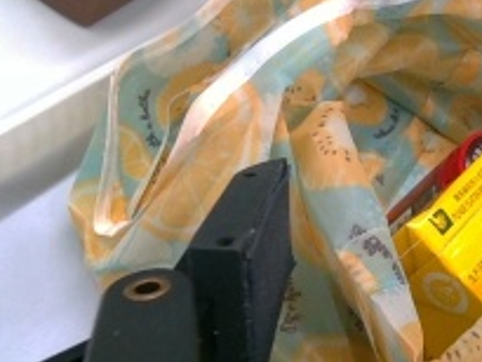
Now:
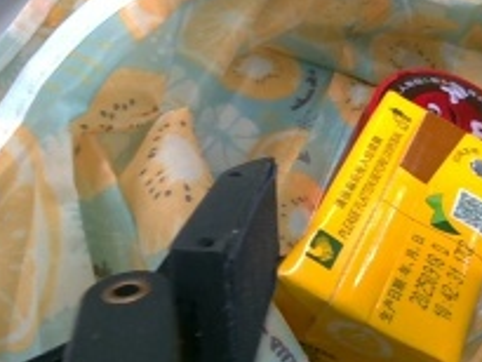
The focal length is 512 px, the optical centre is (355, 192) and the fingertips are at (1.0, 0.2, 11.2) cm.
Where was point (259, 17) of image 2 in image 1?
[376, 55]
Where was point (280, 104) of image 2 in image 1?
[366, 130]
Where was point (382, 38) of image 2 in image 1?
[460, 98]
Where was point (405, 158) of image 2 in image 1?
out of view
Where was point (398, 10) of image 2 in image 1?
out of view
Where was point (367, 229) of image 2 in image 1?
[470, 220]
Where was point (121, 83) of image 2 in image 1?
[307, 72]
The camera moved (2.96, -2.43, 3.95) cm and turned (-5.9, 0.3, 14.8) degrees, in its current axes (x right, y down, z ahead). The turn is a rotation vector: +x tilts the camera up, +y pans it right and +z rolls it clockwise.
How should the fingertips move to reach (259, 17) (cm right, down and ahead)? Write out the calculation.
Same point in image 1: (376, 55)
Lens distortion: small
Without the rotation = (376, 55) rotated by (5.9, -0.3, -14.8) degrees = (330, -3)
Parallax in x = 330 - 259 = 71 px
Pixels from centre = 330 - 355 = -25 px
Depth = (focal length * move right - pixels from centre * move ahead) / parallax = (512 * 2.96 - (-25) * 3.95) / 71 = (1515.52 - (-98.75)) / 71 = 1614.27 / 71 = 22.7 cm
Right of the camera = (x - centre x) * depth / focal length = (259 - 355) * 22.7 / 512 = -4.3 cm
Down from the camera = (y - centre y) * depth / focal length = (17 - 192) * 22.7 / 512 = -7.8 cm
Offset = (right, down, depth) - fingertips = (-4.3, -7.8, 22.7) - (1.0, 0.2, 11.2) = (-5.3, -8.0, 11.5) cm
If I closed now, would that point be between the fingertips? no
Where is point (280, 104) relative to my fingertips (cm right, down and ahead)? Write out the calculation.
Same point in image 1: (366, 130)
Lens distortion: small
Without the rotation = (366, 130) rotated by (5.9, -0.3, -14.8) degrees = (340, 76)
Parallax in x = 340 - 280 = 60 px
Pixels from centre = 340 - 355 = -15 px
Depth = (focal length * move right - pixels from centre * move ahead) / parallax = (512 * 2.96 - (-15) * 3.95) / 60 = (1515.52 - (-59.25)) / 60 = 1574.77 / 60 = 26.2 cm
Right of the camera = (x - centre x) * depth / focal length = (280 - 355) * 26.2 / 512 = -3.8 cm
Down from the camera = (y - centre y) * depth / focal length = (104 - 192) * 26.2 / 512 = -4.5 cm
Offset = (right, down, depth) - fingertips = (-3.8, -4.5, 26.2) - (1.0, 0.2, 11.2) = (-4.8, -4.7, 15.0) cm
If I closed now, would that point be between the fingertips? no
